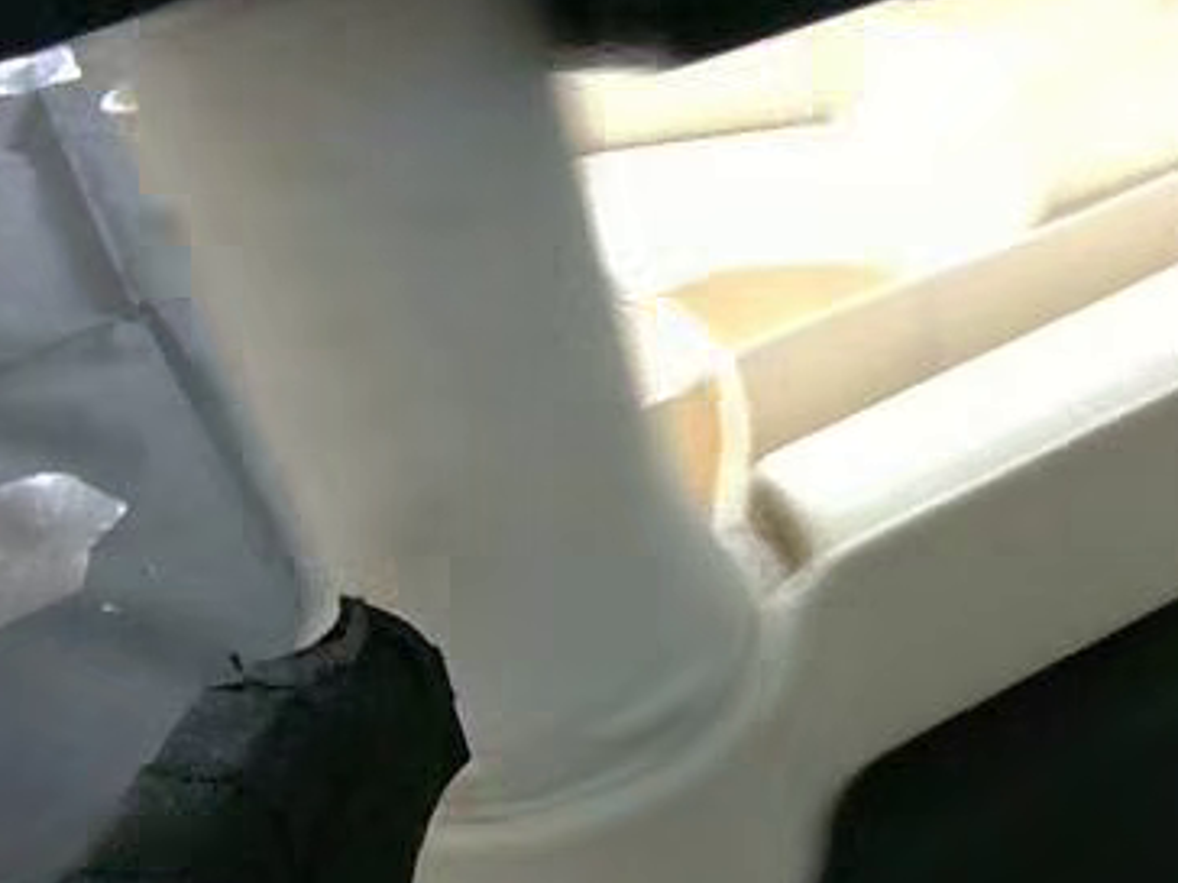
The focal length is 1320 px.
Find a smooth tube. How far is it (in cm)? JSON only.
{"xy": [347, 130], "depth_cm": 10.2}
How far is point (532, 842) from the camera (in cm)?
14.4
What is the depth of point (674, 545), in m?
0.143
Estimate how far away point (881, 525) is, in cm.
15.2
